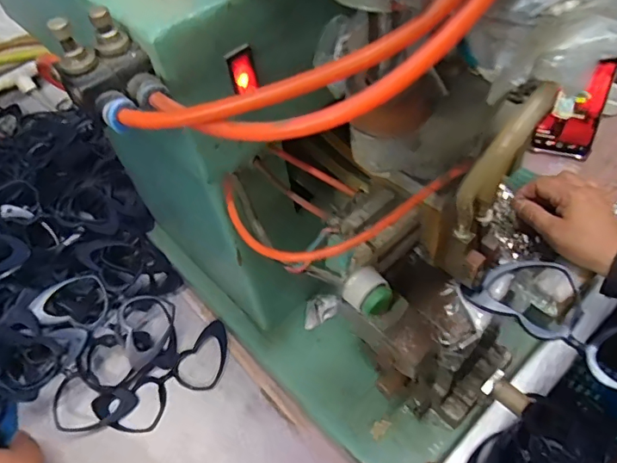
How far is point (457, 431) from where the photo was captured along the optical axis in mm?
408

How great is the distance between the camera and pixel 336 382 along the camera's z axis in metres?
0.458

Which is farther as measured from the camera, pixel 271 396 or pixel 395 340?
pixel 271 396

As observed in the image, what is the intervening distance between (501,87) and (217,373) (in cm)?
41.9

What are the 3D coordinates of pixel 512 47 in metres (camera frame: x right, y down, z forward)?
(0.082, -0.074, 0.191)

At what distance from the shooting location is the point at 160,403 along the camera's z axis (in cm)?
49.9

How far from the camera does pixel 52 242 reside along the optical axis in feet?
1.852

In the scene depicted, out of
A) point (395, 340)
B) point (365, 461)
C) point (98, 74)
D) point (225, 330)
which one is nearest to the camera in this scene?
point (98, 74)

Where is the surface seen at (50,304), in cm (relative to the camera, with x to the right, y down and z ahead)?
(-26.3, 7.4, 50.1)

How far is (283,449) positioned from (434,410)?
15.0cm

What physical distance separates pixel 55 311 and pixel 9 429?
0.126m

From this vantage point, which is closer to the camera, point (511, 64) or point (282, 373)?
point (511, 64)

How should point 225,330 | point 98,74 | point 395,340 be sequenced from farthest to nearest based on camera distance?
point 225,330, point 395,340, point 98,74

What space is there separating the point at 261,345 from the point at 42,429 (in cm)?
23.9

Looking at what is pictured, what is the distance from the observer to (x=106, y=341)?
51.2 cm

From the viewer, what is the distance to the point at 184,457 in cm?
46.7

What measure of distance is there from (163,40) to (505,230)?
43.1 cm

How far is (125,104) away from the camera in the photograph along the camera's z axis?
0.186 metres

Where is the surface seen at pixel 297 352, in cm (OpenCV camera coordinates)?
(-1.1, 12.1, 48.2)

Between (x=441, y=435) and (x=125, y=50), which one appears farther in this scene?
(x=441, y=435)

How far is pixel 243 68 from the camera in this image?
21.8 cm

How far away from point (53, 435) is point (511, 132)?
0.509 metres

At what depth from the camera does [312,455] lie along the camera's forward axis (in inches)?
17.93
